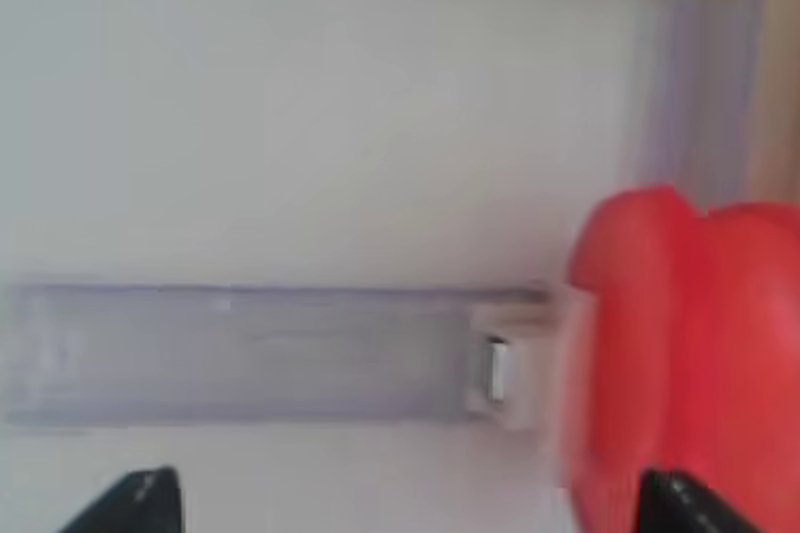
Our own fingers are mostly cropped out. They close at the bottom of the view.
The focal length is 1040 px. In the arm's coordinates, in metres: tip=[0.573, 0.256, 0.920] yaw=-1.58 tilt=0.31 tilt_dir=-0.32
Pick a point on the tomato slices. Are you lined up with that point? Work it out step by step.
Tomato slices: pixel (732, 384)
Spot straight below the gripper: (346, 339)
Gap right in the picture ≈ 0.073 m
Gap up in the picture ≈ -0.001 m
Picture right, in the arm's axes = (cos(yaw), sin(yaw)) = (cos(-1.58), sin(-1.58)) = (-0.009, -1.000)
Picture up, in the arm's axes = (-sin(yaw), cos(yaw)) = (1.000, -0.009)
Move = gap right * picture right + gap up * picture up = 0.073 * (-0.009, -1.000) + (-0.001) * (1.000, -0.009) = (-0.002, -0.073) m
New position = tip + move = (0.573, 0.256) + (-0.002, -0.073) = (0.571, 0.183) m
Distance to move = sqrt((-0.002)^2 + (-0.073)^2) = 0.073 m
Lined up (within 0.02 m)? 0.073 >= 0.02, so no
